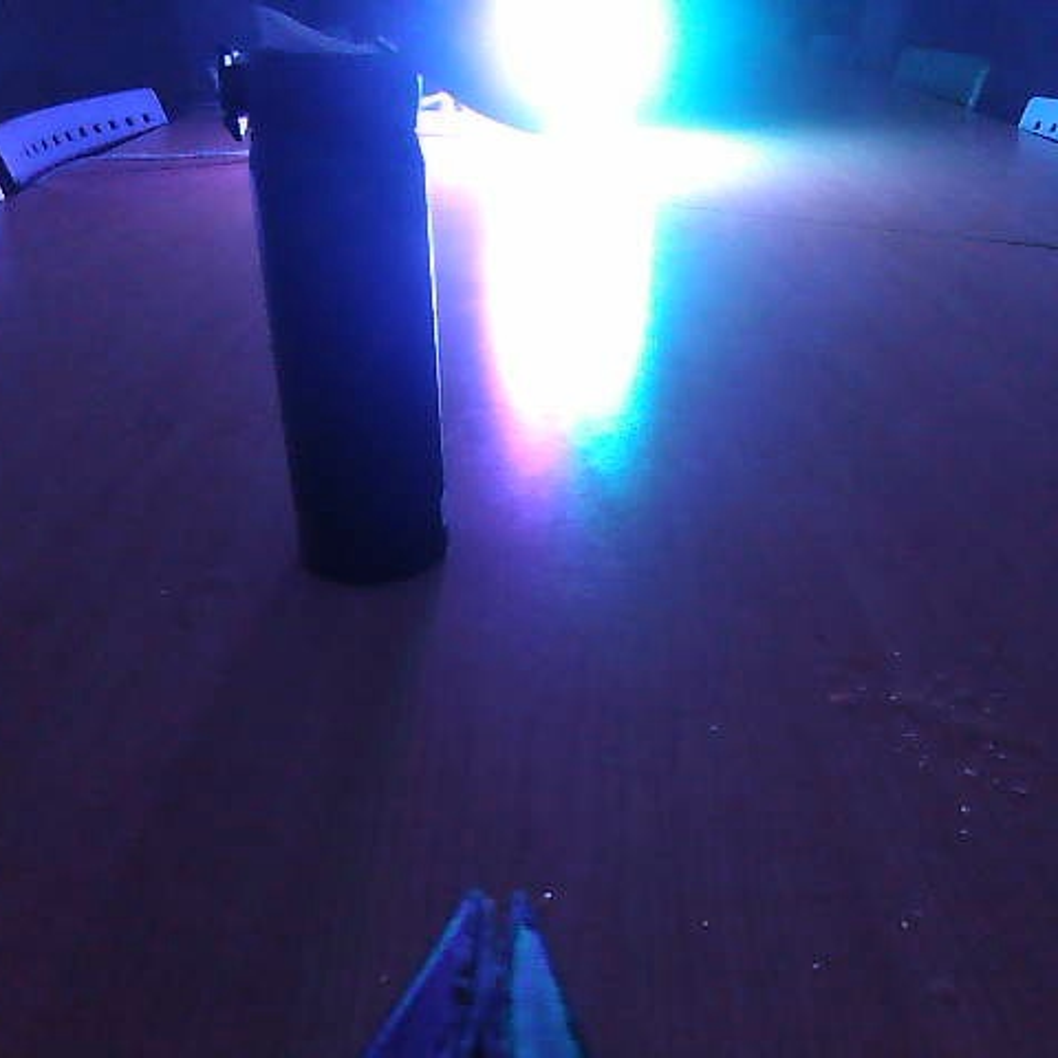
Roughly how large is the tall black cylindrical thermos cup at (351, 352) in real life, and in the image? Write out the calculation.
True size ≈ 20.6 cm
Endpoints: (329, 55), (369, 581)
Size in pixels = √((369 − 329)² + (581 − 55)²) = 528 px
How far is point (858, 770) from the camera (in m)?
0.334
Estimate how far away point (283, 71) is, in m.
0.325
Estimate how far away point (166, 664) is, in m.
0.382
